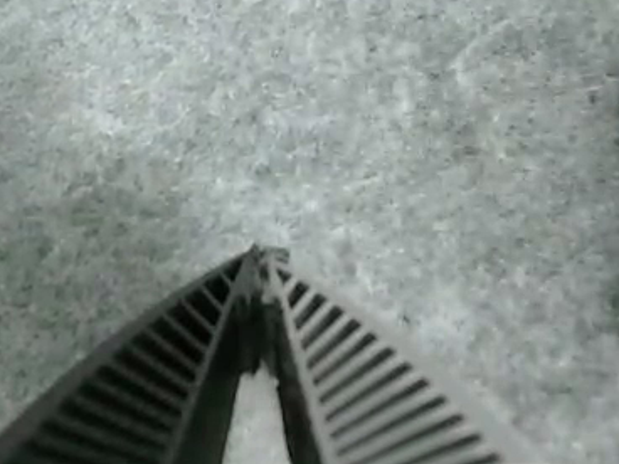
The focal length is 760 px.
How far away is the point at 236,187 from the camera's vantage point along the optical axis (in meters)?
0.184

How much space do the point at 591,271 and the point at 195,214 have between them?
0.091 m

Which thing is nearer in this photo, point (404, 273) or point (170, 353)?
point (170, 353)

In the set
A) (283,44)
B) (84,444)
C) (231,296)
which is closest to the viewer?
(84,444)

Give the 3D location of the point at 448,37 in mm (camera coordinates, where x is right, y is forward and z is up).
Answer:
(35, 189, 49)

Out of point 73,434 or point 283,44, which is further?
point 283,44

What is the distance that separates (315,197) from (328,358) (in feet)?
0.274

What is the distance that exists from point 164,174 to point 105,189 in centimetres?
1.5

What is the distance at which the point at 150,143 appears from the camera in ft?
0.618

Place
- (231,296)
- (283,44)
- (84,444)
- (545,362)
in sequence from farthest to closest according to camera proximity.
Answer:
1. (283,44)
2. (545,362)
3. (231,296)
4. (84,444)

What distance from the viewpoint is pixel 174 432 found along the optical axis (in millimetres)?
91

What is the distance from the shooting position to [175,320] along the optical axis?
114 millimetres

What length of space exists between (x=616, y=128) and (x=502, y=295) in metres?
0.049

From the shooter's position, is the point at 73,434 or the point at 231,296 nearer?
the point at 73,434

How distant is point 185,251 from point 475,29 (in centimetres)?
9.1

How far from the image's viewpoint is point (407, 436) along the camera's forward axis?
0.088 metres

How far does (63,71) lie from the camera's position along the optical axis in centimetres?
19.6

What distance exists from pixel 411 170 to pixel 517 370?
0.165ft

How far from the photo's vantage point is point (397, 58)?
0.188 m

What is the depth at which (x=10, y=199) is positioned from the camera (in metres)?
0.188

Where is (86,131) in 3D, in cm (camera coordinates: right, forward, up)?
(-5.7, 19.1, 2.6)

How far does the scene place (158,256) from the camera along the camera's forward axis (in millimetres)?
181

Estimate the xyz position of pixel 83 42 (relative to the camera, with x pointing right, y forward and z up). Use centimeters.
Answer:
(-6.0, 19.7, 5.0)
